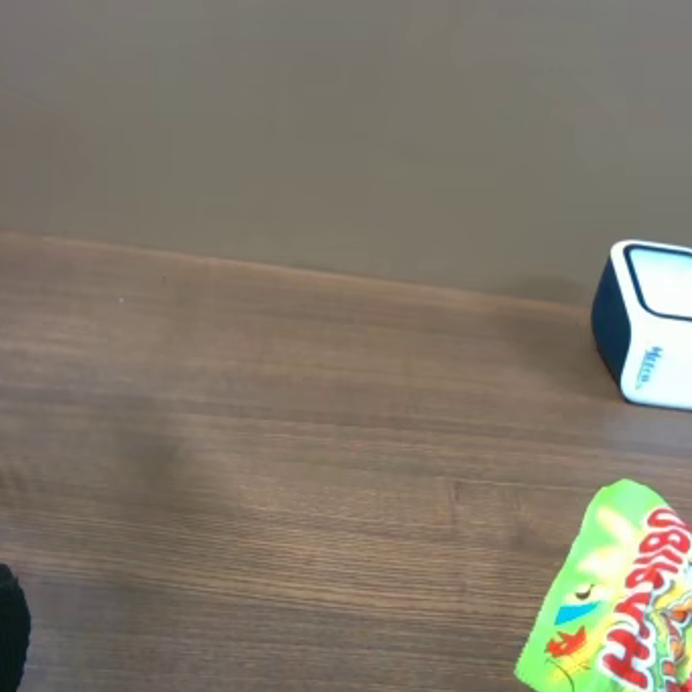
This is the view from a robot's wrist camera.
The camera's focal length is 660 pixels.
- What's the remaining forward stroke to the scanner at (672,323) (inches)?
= 14.5
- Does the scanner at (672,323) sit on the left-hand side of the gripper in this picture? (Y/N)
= N
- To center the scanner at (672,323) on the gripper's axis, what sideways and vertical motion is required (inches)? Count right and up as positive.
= 8.6, -4.3
